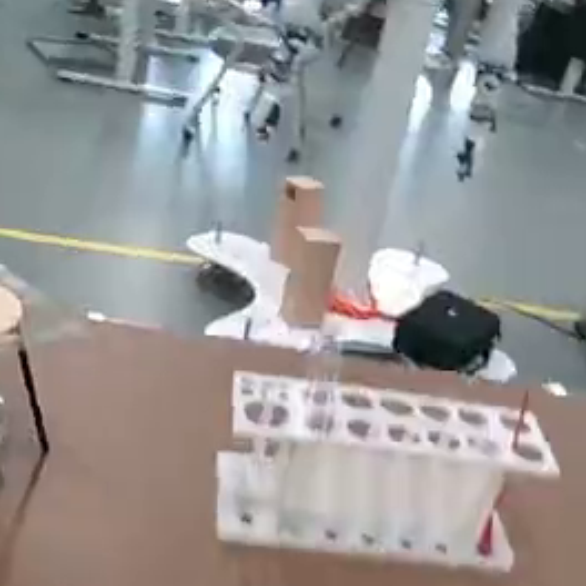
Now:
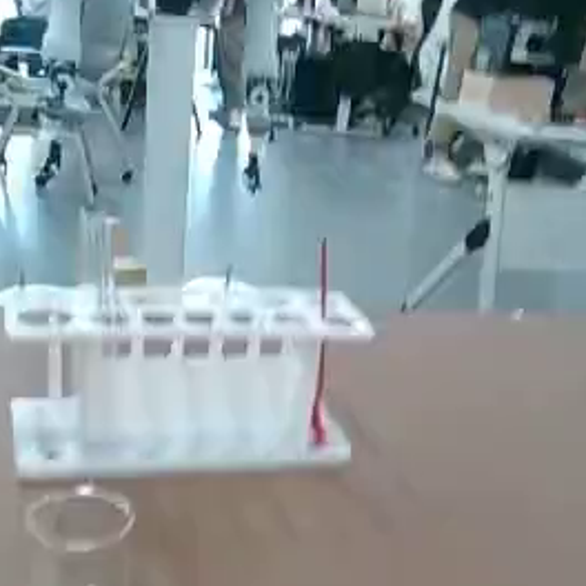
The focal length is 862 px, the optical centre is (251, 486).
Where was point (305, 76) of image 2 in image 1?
[539, 31]
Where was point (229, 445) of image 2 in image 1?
[404, 536]
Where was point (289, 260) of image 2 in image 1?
[484, 238]
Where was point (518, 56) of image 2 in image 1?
out of view
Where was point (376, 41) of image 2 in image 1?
out of view
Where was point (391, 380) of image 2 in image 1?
[566, 479]
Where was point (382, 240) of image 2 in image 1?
out of view
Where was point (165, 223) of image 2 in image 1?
[368, 197]
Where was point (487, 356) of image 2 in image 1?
out of view
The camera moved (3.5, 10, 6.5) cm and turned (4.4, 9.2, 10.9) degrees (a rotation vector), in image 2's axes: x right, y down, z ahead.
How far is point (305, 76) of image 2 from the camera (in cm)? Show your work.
Same point in image 1: (539, 31)
Lens distortion: too large to triangulate
Depth by eye ≈ 670.4 cm
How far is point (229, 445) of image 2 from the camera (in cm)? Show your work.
Same point in image 1: (404, 536)
Lens distortion: small
Corrected for the turn = (404, 536) rotated by (-4.4, -9.2, -10.9) degrees = (278, 585)
Shift in y = 585 - 445 = 140 px
Pixels from centre = 585 - 486 = 99 px
Depth = (focal length · move down - pixels from centre · move ahead) / shift = (862 · 10 - 99 · 6.5) / 140 = (8620 - 643.5) / 140 = 7976.5 / 140 = 57.0 cm
